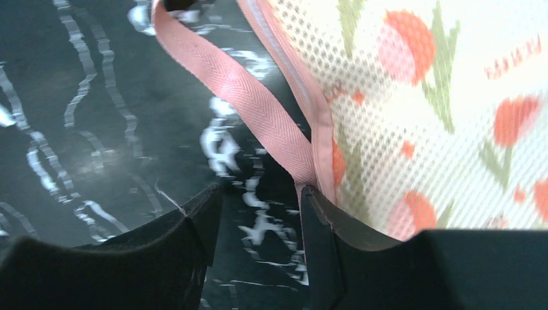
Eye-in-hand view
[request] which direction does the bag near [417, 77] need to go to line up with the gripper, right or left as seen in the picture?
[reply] left
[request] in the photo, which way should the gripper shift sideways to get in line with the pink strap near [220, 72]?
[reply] left
